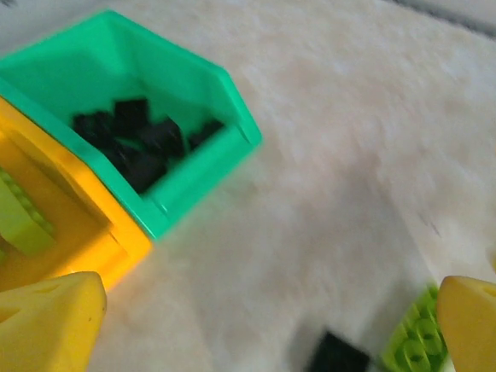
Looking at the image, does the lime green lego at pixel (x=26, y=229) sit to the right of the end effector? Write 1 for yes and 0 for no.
0
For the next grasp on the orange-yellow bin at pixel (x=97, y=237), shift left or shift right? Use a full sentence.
Measured against the claw, the orange-yellow bin lies left.
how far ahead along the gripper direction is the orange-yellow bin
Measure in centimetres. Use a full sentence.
Only counting the approach direction, the orange-yellow bin is forward of the fingertip plane by 9.8 centimetres.
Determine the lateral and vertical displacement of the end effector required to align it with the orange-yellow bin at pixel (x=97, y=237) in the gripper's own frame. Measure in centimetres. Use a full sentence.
To center the orange-yellow bin at pixel (x=97, y=237) on the tool axis, the gripper moves 10.7 centimetres left and 5.7 centimetres down.
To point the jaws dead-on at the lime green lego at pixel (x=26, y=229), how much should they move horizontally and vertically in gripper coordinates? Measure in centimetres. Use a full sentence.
To center the lime green lego at pixel (x=26, y=229) on the tool axis, the gripper moves 16.4 centimetres left and 6.1 centimetres down.
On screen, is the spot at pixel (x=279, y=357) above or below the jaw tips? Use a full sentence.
In the picture, the spot at pixel (x=279, y=357) is below the jaw tips.
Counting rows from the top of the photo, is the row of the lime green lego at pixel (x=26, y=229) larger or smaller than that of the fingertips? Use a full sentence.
The row number is smaller for the lime green lego at pixel (x=26, y=229).
